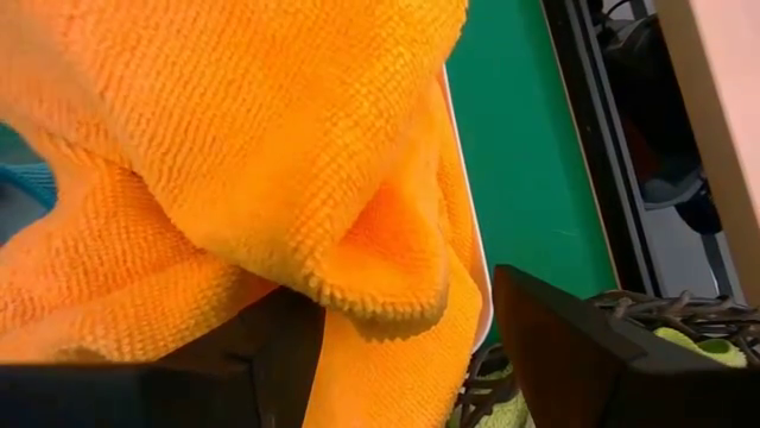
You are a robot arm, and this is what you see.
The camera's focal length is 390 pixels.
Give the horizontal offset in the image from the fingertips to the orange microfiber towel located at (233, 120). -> left by 0.041 meters
